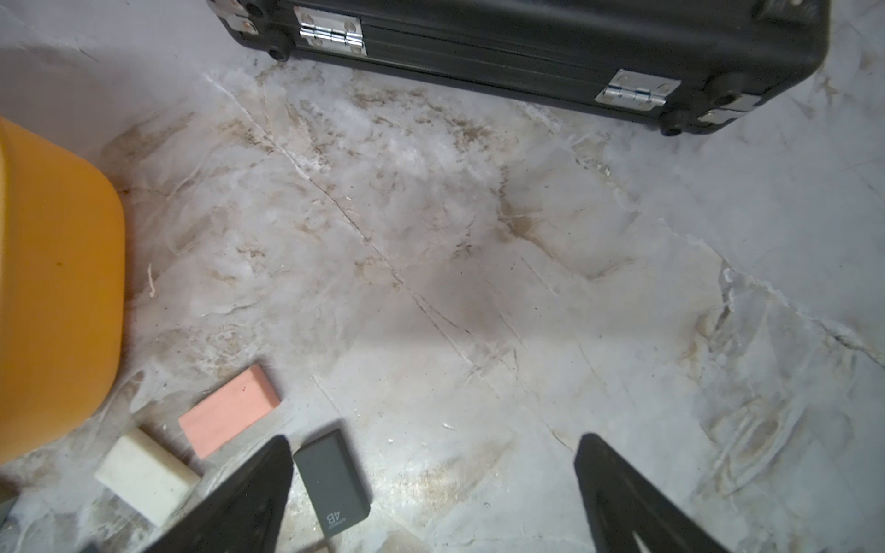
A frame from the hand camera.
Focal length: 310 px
> Looking at this picture, how long is the white eraser at (x=143, y=473) in cm? Digits only.
4.5
> Could a parallel gripper set to 5.3 cm close around the pink eraser at (x=244, y=400)? Yes or no?
Yes.
> What depth would a depth sensor at the camera report for the black latched case at (x=677, y=66) in cm? Digits only.
14.6
> Edge to edge, how wide is the dark eraser at (x=336, y=492) in cm? Digits only.
2.7
> I'd like to know the distance between the black latched case at (x=677, y=66) and the dark eraser at (x=336, y=492). I need it in cm. Digits only.
25.9
> distance camera the white eraser at (x=143, y=473)
I need it in cm. Digits only.
16.0
